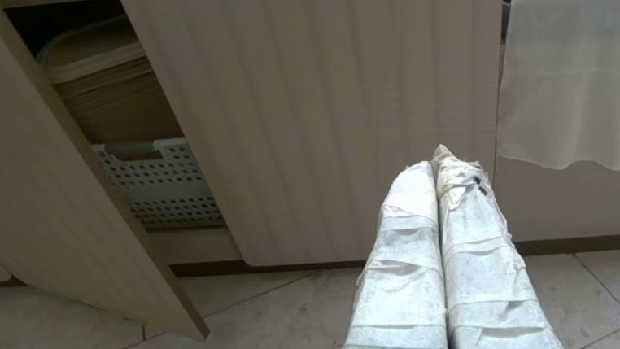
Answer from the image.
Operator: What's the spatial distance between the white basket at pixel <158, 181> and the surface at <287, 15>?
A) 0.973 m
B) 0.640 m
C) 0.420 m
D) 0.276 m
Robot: C
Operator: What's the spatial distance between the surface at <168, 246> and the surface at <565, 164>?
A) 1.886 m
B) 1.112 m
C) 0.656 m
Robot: C
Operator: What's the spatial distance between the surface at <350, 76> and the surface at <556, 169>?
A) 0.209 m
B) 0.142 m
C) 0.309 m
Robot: C
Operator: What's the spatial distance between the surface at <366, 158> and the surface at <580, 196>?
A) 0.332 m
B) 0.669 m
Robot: A
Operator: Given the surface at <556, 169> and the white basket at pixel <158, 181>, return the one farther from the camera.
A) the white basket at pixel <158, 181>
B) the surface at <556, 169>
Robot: A
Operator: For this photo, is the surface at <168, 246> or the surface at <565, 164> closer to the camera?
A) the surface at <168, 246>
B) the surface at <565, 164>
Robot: B
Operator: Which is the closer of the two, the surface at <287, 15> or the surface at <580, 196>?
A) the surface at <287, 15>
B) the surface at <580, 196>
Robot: A
